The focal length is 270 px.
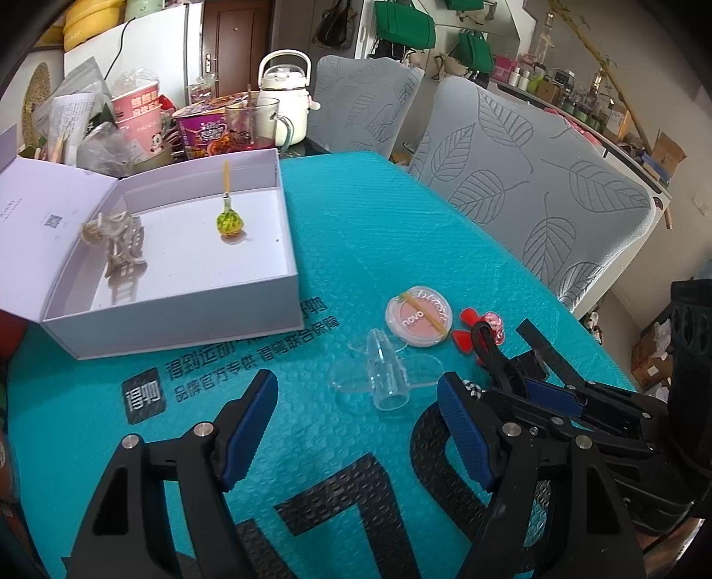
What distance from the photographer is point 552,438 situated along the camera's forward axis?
0.090 metres

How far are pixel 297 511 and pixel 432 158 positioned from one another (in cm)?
53.7

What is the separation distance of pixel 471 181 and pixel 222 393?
475 mm

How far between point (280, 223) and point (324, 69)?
777 millimetres

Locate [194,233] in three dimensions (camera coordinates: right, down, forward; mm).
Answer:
(-173, -73, 253)

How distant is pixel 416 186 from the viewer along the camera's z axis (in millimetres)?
357

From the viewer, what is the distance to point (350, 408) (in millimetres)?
170

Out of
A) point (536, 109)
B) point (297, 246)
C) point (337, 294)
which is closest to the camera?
point (337, 294)

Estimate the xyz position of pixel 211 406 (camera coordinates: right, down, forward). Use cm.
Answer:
(-9.6, 7.0, 15.5)

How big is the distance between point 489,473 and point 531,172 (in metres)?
0.468

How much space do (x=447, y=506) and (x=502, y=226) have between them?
0.414 metres

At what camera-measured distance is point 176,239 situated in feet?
0.801

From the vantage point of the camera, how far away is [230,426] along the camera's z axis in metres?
0.075

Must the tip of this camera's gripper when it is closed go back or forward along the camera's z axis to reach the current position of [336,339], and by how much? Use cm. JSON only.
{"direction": "forward", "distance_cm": 7.2}

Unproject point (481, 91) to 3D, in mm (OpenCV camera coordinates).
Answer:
(237, -393, 357)

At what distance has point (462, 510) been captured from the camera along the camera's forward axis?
5.07 inches

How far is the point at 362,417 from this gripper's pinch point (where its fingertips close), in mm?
55

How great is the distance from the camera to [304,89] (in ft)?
1.260

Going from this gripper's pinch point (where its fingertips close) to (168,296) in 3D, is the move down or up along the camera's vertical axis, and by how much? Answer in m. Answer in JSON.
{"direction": "up", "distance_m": 0.038}

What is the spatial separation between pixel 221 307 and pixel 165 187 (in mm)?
237

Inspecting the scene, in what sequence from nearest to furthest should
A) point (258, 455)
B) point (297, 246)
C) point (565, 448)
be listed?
1. point (565, 448)
2. point (258, 455)
3. point (297, 246)

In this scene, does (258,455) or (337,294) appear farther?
(337,294)

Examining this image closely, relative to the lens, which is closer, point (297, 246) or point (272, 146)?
point (297, 246)

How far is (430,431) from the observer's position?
0.540 ft

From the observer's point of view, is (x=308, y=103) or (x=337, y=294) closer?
(x=337, y=294)

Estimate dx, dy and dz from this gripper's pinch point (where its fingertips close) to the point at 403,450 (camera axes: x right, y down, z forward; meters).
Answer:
(0.031, 0.061, 0.025)

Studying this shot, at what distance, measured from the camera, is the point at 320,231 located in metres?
0.279
